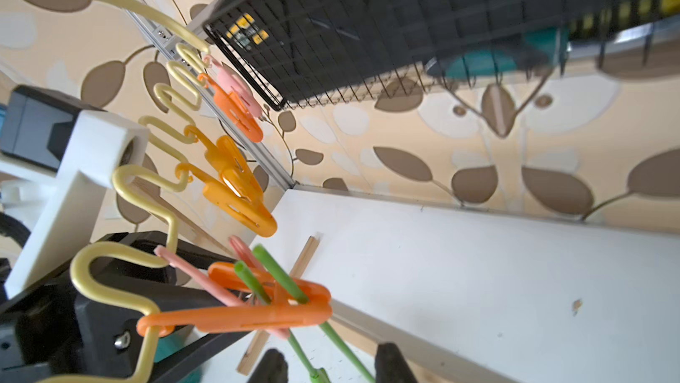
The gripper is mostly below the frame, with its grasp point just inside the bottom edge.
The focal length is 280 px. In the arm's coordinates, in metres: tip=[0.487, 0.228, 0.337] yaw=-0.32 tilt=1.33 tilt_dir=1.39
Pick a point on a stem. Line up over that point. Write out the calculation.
Stem: pixel (625, 194)
Where the gripper would land: below the picture
Gap right in the picture ≈ 0.233 m
Gap up in the picture ≈ 0.203 m
Picture right, in the arm's axes = (cos(yaw), sin(yaw)) = (cos(-0.32), sin(-0.32)) = (0.949, -0.315)
Picture up, in the arm's axes = (-sin(yaw), cos(yaw)) = (0.315, 0.949)
Move = gap right × picture right + gap up × picture up = 0.233 × (0.949, -0.315) + 0.203 × (0.315, 0.949) = (0.285, 0.119) m
Goal = tip + move = (0.487, 0.228) + (0.285, 0.119) = (0.772, 0.347) m
Distance to move = √(0.285² + 0.119²) = 0.309 m
Lined up before moving (within 0.02 m)? 0.309 ≥ 0.02, so no
